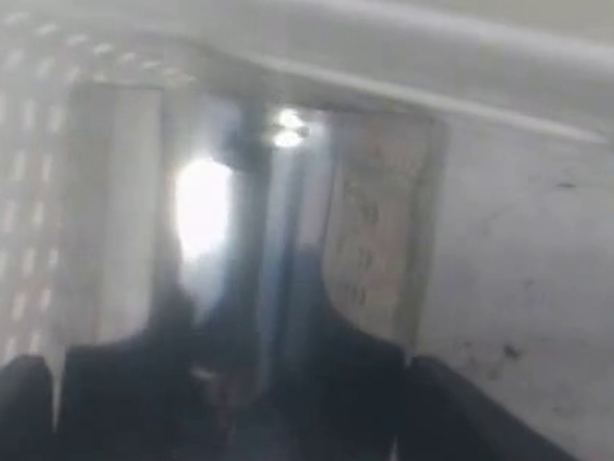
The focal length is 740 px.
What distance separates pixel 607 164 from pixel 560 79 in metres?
0.019

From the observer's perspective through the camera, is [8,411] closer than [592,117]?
Yes

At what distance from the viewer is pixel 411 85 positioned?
0.529 ft

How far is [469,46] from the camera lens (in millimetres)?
159

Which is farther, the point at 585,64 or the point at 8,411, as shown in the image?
the point at 585,64

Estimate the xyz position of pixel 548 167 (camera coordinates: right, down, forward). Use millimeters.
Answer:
(49, -13, 158)

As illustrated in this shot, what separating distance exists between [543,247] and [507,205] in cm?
1.1

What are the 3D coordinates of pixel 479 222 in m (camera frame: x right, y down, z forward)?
(0.036, -0.002, 0.163)

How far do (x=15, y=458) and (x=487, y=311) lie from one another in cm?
10.4

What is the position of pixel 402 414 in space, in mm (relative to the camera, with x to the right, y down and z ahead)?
(15, 28, 118)

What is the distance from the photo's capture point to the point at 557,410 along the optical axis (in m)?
0.162

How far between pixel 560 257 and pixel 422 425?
0.065 meters

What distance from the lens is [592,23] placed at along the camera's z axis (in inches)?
6.02

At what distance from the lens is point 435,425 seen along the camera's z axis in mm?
104

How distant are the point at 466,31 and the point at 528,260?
4.9 centimetres

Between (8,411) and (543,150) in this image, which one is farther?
(543,150)

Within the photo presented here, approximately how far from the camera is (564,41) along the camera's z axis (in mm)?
154

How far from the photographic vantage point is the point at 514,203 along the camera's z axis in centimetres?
16.1

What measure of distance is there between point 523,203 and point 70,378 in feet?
0.324

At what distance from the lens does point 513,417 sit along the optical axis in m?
0.096

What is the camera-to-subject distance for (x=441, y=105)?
0.160 m
